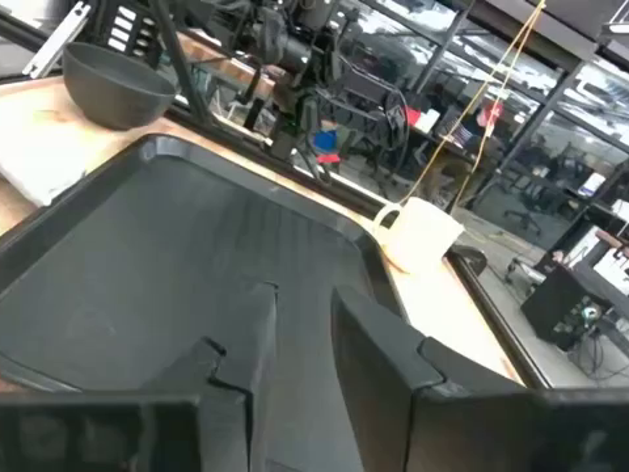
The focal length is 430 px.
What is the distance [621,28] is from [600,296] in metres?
2.594

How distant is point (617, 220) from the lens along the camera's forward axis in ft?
11.525

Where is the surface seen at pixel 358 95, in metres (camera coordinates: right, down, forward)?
(0.075, -0.248, 0.759)

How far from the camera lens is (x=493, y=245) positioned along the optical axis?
423.2cm

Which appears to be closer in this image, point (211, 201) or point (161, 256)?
point (161, 256)

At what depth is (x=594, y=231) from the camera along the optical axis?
346.3 cm

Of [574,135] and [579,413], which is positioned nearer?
[579,413]

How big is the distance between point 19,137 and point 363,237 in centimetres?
44.9

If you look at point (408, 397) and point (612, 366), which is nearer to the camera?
point (408, 397)

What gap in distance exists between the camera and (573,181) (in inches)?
161.66

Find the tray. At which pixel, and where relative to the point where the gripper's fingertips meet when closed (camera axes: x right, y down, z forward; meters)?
(156, 249), offset (-0.141, -0.006, 0.260)

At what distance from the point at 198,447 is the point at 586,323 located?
142.16 inches

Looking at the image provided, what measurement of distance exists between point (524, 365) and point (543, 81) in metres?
4.187

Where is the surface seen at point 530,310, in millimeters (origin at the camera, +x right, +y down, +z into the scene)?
(1595, 551, 3355)

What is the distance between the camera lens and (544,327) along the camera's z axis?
3204 millimetres

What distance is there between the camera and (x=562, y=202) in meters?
4.143

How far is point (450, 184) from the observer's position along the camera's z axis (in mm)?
4122

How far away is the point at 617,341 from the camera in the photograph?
9.688 feet
